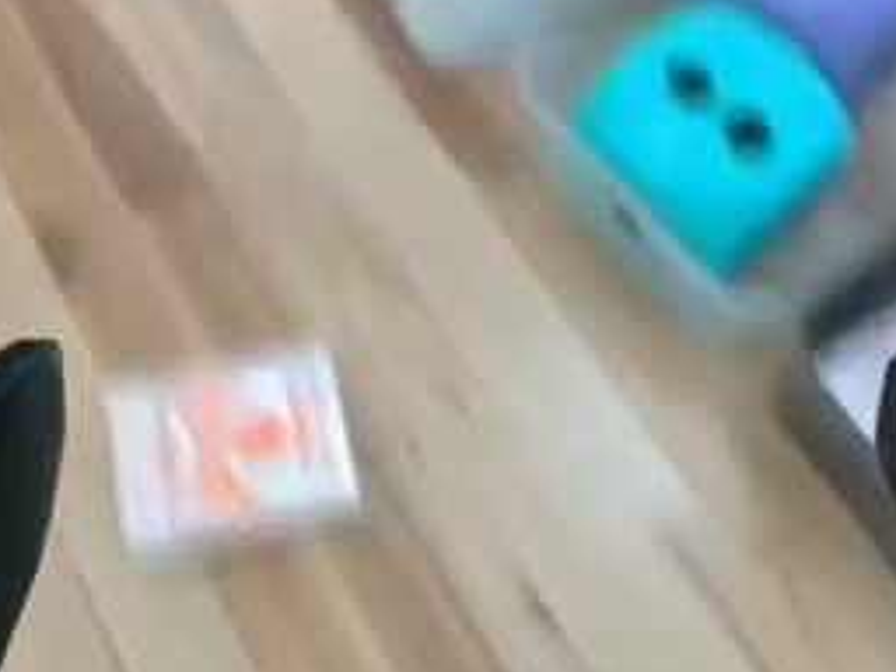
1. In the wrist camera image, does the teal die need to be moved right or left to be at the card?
left
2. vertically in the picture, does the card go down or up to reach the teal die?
up
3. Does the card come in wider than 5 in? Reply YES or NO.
NO
